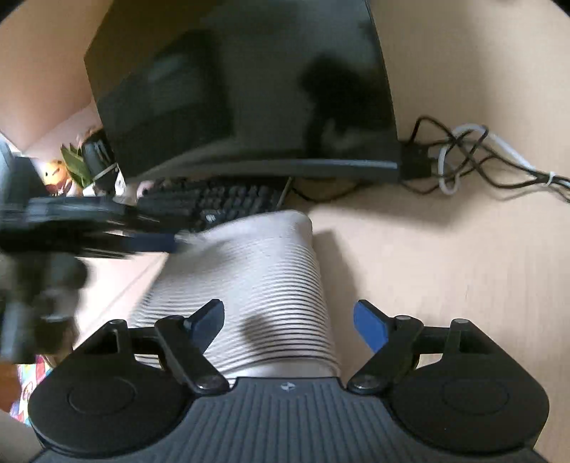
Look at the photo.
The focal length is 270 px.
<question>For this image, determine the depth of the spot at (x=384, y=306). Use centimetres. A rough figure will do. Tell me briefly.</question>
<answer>It's about 21 cm away.</answer>
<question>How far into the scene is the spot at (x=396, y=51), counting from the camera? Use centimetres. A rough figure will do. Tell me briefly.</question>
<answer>About 27 cm from the camera.</answer>
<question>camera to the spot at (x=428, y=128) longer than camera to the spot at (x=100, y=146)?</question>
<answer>no</answer>
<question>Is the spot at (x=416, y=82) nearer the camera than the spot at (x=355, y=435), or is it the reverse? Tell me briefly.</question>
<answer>The closer one is the spot at (x=355, y=435).</answer>
